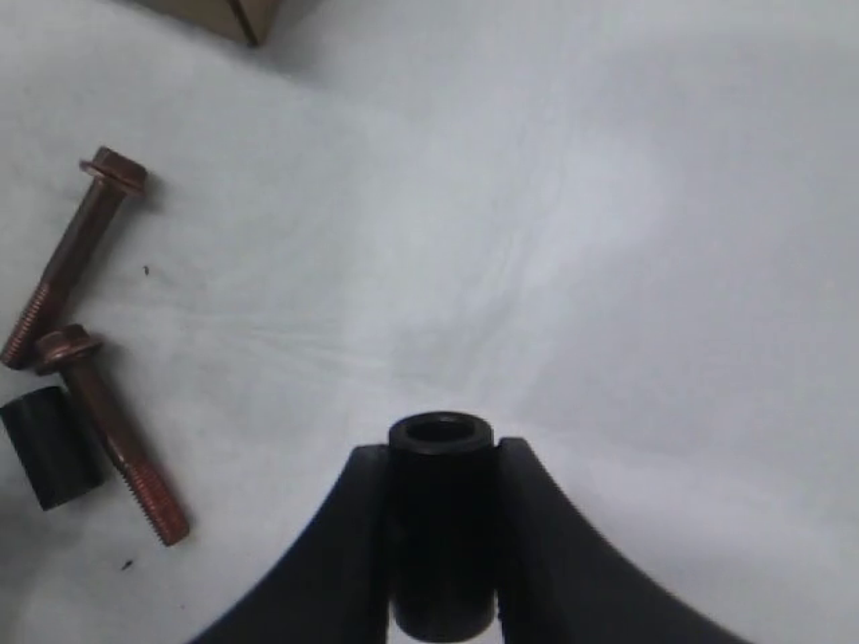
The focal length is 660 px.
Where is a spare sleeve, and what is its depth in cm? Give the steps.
Position in the image: (46, 442)
Endpoints: (29, 393), (77, 497)
Span in the image = sqrt((77 - 29)^2 + (497 - 393)^2) = 115 px
Actual span: about 3.4 cm
Distance = focal length * actual span / span in the image = 660 * 3.4 / 115 = 19.5 cm
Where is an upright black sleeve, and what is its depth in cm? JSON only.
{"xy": [442, 523], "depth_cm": 10.2}
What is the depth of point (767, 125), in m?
0.221
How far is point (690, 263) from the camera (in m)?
0.220
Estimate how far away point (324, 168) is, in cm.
21.8
